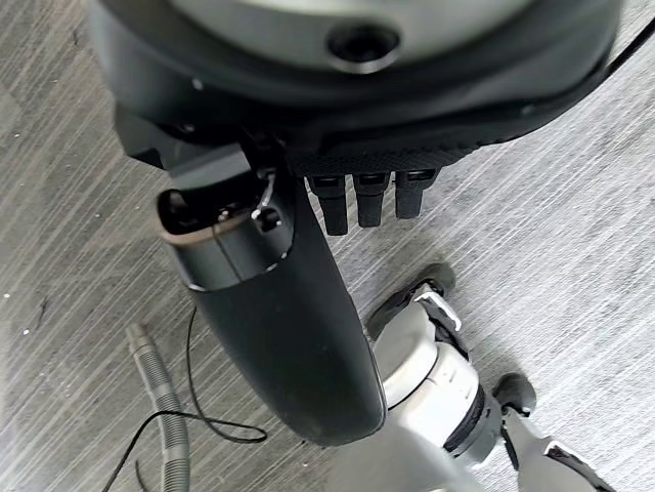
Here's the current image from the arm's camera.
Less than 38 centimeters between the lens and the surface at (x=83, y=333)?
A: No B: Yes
A
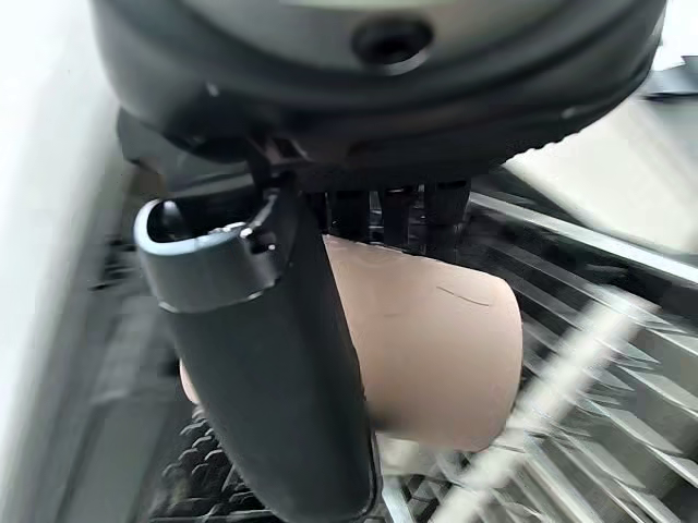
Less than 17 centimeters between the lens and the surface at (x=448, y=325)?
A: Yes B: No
A
